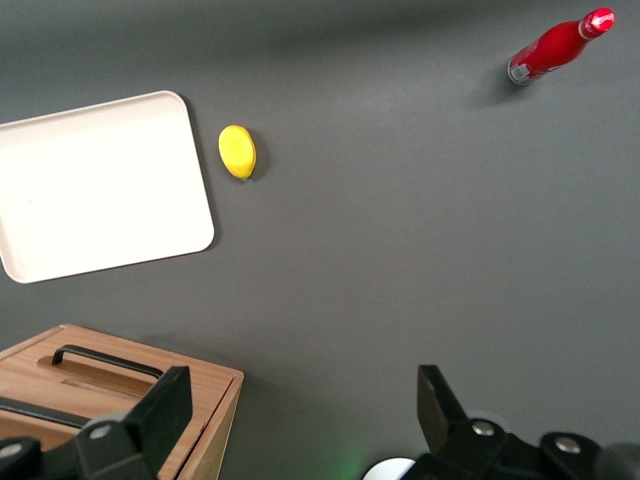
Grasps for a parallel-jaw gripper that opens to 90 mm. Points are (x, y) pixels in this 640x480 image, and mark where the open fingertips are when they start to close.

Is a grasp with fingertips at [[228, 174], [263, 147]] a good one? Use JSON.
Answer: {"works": true}

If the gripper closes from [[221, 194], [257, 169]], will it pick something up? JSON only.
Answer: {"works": false, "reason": "slips"}

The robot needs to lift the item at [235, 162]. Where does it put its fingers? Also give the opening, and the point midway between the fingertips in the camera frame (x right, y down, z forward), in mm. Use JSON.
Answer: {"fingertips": [[221, 162], [262, 144]], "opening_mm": 74, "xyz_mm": [-137, -143, 634]}

